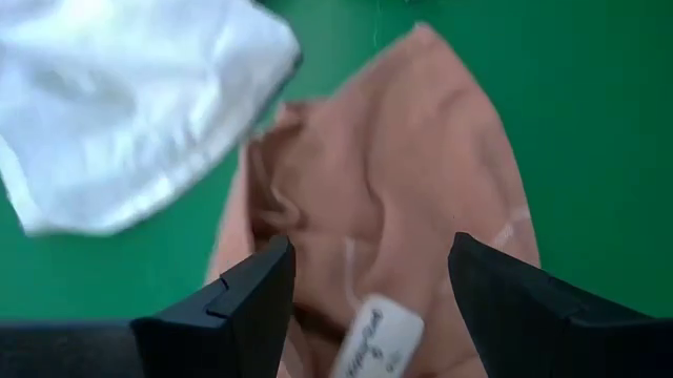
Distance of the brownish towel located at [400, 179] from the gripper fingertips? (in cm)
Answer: 11.2 centimeters
